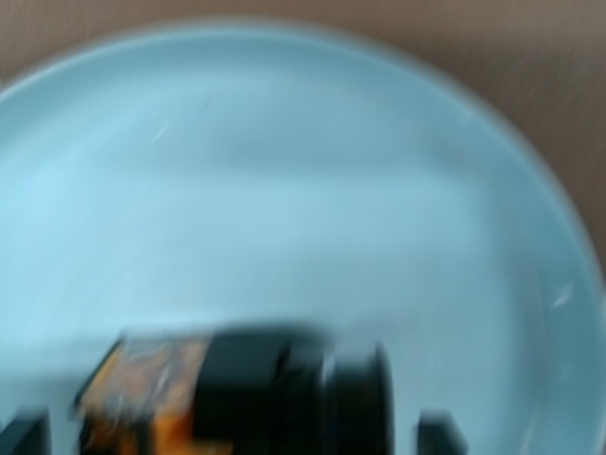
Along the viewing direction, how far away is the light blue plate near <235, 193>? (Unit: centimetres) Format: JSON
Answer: {"answer_cm": 14.9}
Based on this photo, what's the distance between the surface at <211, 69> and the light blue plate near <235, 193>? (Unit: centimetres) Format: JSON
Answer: {"answer_cm": 3.0}
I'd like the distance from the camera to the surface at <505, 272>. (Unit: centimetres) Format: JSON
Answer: {"answer_cm": 16.0}
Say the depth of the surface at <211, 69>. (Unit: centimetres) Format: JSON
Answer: {"answer_cm": 13.6}
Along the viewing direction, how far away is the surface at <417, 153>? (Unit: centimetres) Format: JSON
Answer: {"answer_cm": 14.8}
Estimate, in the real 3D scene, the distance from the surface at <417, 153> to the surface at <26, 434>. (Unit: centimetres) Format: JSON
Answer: {"answer_cm": 11.0}
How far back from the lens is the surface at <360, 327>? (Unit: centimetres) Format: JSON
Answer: {"answer_cm": 16.2}
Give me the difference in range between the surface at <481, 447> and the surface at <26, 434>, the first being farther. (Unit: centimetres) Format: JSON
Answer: {"answer_cm": 3.7}
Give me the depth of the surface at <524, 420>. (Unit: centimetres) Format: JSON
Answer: {"answer_cm": 17.1}
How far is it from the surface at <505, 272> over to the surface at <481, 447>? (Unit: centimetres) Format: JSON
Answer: {"answer_cm": 5.1}
